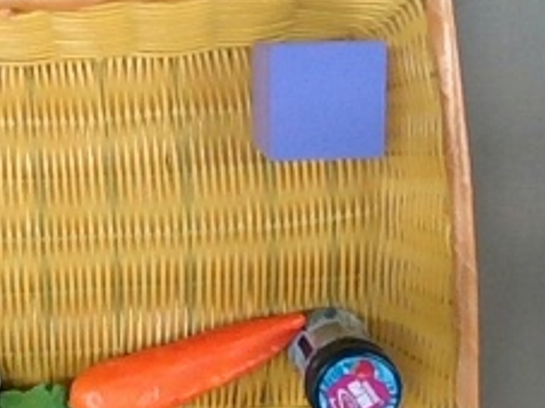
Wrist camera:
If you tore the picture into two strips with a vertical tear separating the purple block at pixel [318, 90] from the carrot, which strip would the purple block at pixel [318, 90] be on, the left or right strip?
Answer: Right
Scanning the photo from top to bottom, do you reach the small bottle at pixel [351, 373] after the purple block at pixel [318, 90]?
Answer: Yes
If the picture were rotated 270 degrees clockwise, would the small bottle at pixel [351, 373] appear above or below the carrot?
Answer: Above
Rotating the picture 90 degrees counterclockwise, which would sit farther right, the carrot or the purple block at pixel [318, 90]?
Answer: The carrot
